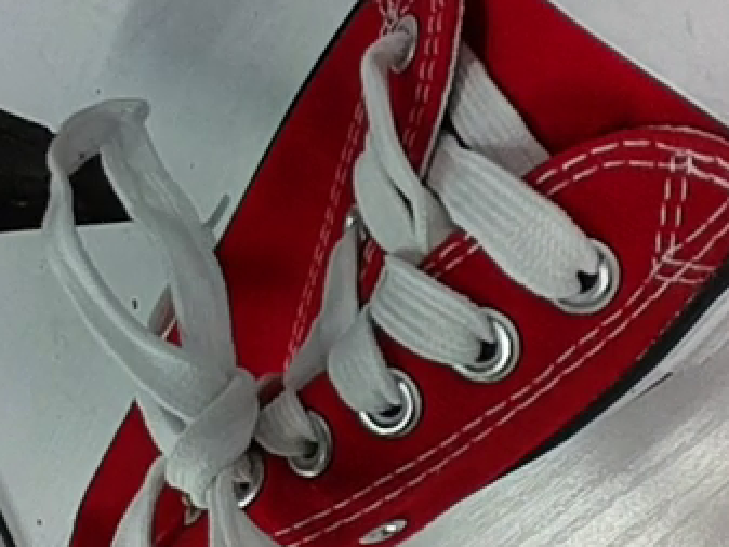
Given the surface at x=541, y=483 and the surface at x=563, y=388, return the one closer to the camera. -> the surface at x=563, y=388
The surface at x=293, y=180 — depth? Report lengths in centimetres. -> about 14.4 cm
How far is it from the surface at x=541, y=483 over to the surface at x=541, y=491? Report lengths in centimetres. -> about 0.2 cm
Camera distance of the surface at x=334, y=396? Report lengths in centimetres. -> about 10.7 cm
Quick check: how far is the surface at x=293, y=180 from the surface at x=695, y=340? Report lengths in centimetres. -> about 8.1 cm
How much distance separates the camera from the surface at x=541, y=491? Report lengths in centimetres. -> about 14.5 cm
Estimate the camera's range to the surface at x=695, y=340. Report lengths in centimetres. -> about 10.0 cm
